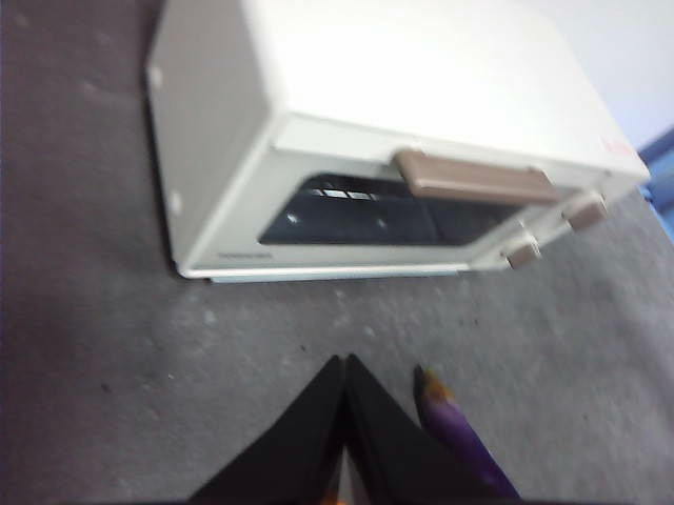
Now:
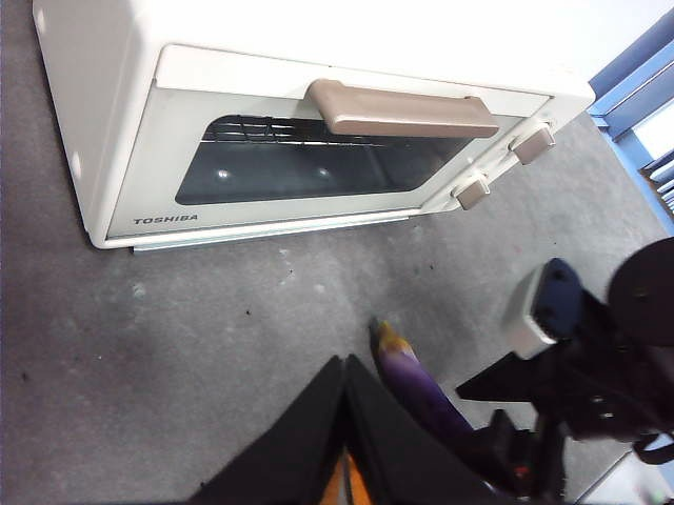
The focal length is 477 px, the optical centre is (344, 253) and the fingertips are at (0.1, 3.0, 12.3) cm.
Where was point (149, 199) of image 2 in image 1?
[235, 237]
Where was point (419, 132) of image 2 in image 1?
[485, 198]
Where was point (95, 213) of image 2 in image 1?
[188, 245]
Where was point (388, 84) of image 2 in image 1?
[463, 155]
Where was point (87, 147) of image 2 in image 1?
[192, 189]
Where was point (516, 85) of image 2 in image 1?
[576, 161]
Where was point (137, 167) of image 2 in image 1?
[235, 211]
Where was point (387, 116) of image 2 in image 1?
[460, 182]
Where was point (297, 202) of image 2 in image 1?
[356, 249]
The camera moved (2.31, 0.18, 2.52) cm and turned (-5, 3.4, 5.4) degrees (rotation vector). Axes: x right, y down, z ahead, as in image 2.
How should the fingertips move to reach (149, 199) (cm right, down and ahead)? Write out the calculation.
In image 1: (235, 237)
Lens distortion: small
Corrected for the turn = (235, 237) rotated by (5, -3.4, -5.4) degrees = (201, 207)
Disparity in x = 201 - 149 = 52 px
Pixels from centre = 201 - 344 = -143 px
Depth = (focal length * move right - pixels from centre * move ahead) / disparity = (477 * 2.31 - (-143) * 2.52) / 52 = (1101.87 - (-360.36)) / 52 = 1462.23 / 52 = 28.1 cm
Right of the camera = (x - centre x) * depth / focal length = (149 - 344) * 28.1 / 477 = -11.5 cm
Down from the camera = (y - centre y) * depth / focal length = (199 - 253) * 28.1 / 477 = -3.2 cm
Offset = (right, down, depth) - fingertips = (-11.5, -3.2, 28.1) - (0.1, 3.0, 12.3) = (-11.6, -6.2, 15.8) cm
Between the fingers? no
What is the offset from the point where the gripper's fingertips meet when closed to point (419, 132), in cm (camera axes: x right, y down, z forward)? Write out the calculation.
In image 1: (485, 198)
Lens distortion: small
Corrected for the turn = (485, 198) rotated by (5, -3.4, -5.4) degrees = (449, 145)
Disparity in x = 449 - 419 = 30 px
Pixels from centre = 449 - 344 = 105 px
Depth = (focal length * move right - pixels from centre * move ahead) / disparity = (477 * 2.31 - 105 * 2.52) / 30 = (1101.87 - 264.6) / 30 = 837.27 / 30 = 27.9 cm
Right of the camera = (x - centre x) * depth / focal length = (419 - 344) * 27.9 / 477 = 4.4 cm
Down from the camera = (y - centre y) * depth / focal length = (132 - 253) * 27.9 / 477 = -7.1 cm
Offset = (right, down, depth) - fingertips = (4.4, -7.1, 27.9) - (0.1, 3.0, 12.3) = (4.3, -10.1, 15.6) cm
Between the fingers? no
